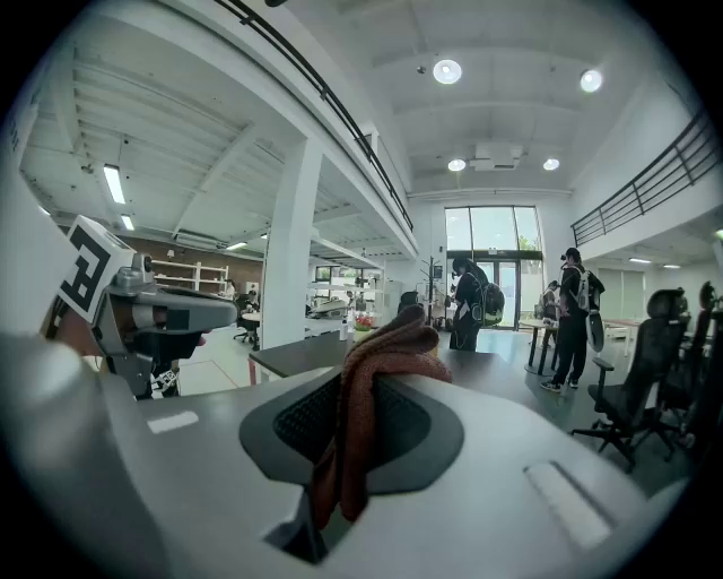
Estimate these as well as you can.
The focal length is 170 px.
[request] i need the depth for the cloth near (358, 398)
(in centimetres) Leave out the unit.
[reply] 8.8
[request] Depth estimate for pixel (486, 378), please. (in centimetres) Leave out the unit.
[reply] 59.9
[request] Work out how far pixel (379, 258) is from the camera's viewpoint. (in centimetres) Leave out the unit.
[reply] 612.8
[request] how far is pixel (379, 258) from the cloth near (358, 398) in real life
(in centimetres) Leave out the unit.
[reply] 614.0
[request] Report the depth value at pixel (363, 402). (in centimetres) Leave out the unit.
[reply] 8.8
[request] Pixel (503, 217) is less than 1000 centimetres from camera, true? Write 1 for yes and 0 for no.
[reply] 1
